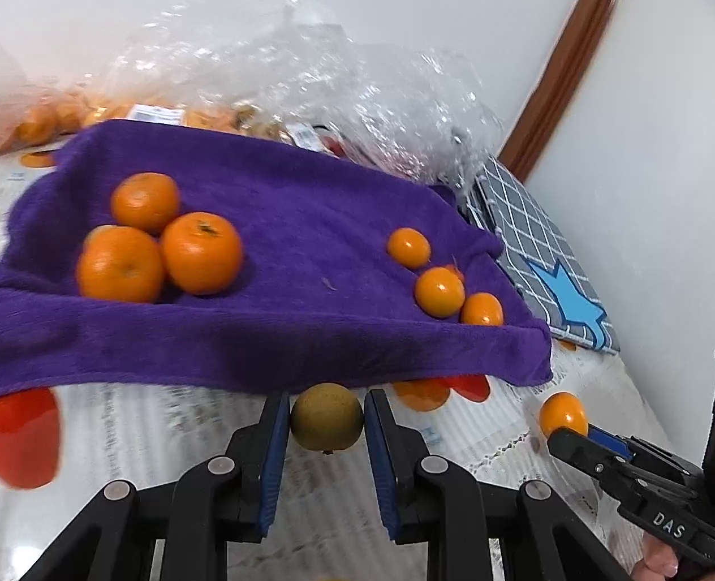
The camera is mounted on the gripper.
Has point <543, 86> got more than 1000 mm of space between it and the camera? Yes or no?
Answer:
No.
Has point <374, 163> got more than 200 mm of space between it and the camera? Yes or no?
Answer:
Yes.
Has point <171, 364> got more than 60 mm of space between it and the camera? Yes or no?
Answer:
Yes.
